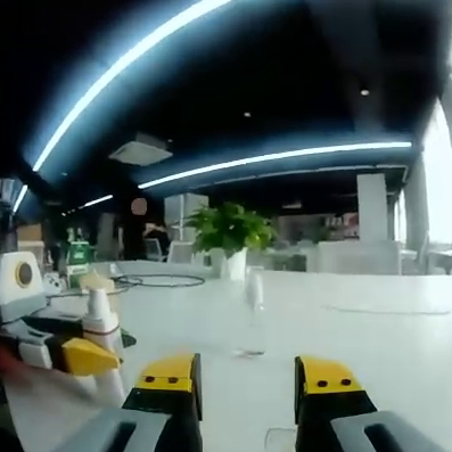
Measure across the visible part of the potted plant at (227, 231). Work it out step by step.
True size ≈ 22.7 cm
Endpoints: (211, 255), (243, 208)
Size in the image = √((243 - 211)² + (255 - 208)²) = 57 px
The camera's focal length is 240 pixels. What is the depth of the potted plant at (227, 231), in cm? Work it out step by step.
Depth = focal length × true size / size in the image = 240 × 22.7 / 57 = 95.6 cm
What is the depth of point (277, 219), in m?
5.313
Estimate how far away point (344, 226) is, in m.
5.050
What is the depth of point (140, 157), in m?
3.668
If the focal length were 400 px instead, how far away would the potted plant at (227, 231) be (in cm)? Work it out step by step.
Depth = focal length × true size / size in the image = 400 × 22.7 / 57 = 159.3 cm
